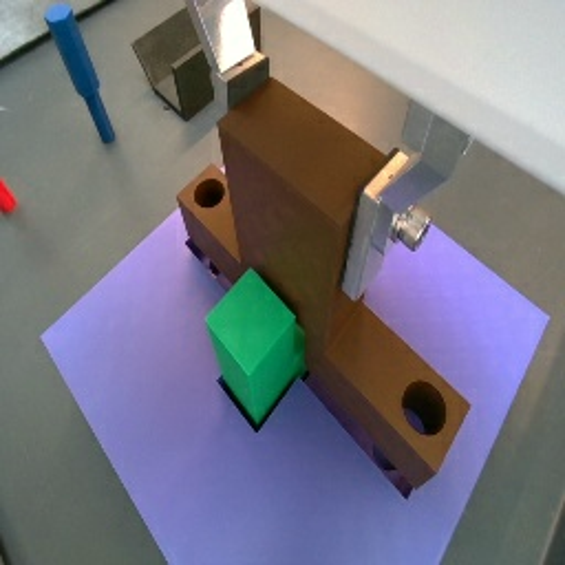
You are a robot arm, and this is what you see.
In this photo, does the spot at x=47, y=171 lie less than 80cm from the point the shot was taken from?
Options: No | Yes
Yes
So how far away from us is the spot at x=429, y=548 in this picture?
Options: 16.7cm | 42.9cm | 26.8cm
16.7cm
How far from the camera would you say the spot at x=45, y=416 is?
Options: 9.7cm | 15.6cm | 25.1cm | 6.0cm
25.1cm
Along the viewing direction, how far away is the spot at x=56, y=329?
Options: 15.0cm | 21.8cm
21.8cm
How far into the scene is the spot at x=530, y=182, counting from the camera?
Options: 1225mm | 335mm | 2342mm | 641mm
335mm
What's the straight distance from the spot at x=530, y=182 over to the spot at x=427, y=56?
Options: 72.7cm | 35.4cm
35.4cm
